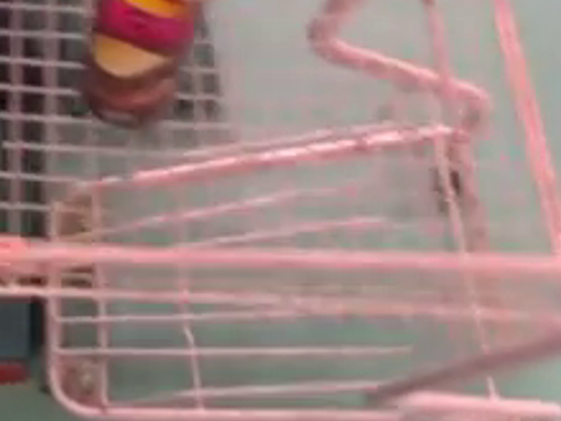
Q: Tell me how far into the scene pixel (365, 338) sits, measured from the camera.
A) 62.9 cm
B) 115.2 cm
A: B
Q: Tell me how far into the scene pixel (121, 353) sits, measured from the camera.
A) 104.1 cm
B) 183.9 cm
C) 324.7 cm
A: A
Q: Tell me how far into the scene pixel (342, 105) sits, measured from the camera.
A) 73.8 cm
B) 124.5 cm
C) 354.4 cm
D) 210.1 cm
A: B
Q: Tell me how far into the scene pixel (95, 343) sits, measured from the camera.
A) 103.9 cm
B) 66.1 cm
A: A
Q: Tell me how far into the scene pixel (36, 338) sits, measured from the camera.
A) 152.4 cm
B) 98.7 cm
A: B
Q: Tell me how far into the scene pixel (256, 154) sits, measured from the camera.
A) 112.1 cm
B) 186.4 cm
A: A
